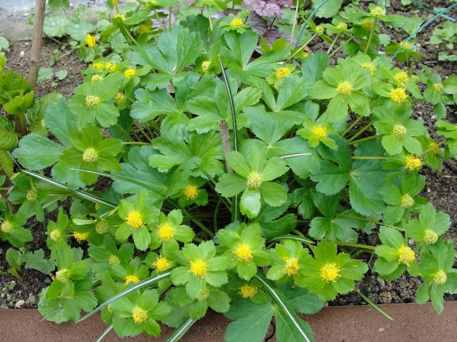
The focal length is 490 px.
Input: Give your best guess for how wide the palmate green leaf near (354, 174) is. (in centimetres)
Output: 7.2 centimetres.
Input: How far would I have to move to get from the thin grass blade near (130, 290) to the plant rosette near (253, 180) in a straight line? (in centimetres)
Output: 11.9 centimetres.
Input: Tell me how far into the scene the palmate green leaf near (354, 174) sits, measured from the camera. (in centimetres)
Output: 41.6 centimetres.
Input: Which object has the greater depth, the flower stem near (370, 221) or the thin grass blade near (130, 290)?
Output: The flower stem.
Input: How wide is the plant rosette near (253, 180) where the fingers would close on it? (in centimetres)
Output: 5.1 centimetres.
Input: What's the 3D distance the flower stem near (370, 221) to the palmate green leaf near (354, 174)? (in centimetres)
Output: 4.2 centimetres.
